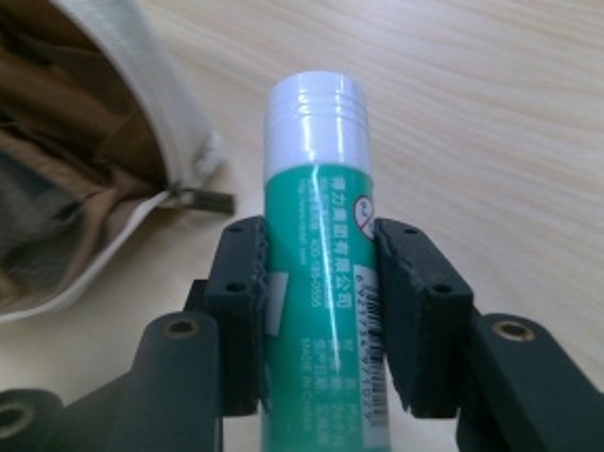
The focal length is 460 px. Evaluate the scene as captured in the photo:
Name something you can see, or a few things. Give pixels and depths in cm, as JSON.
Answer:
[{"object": "green glue stick", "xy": [323, 282], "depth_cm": 8.9}]

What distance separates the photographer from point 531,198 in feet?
0.65

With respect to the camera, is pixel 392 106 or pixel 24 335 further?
pixel 392 106

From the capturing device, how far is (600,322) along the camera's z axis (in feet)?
0.55

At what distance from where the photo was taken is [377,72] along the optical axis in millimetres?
244

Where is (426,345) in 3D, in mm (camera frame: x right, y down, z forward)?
(20, 20, 76)

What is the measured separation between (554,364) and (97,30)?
141 millimetres

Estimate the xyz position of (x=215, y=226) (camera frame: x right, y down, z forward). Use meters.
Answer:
(-0.039, 0.000, 0.203)

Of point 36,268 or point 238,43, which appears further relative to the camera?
point 238,43

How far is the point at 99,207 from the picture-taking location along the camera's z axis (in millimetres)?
184

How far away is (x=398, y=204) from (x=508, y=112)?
7.5 centimetres

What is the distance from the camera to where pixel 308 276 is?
3.55 inches

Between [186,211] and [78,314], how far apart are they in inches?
2.49

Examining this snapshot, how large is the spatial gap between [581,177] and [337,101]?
14.2 centimetres

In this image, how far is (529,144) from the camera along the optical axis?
212 mm

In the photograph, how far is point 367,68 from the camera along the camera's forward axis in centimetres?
24.7

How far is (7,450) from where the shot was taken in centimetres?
5.0

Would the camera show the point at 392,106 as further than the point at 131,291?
Yes
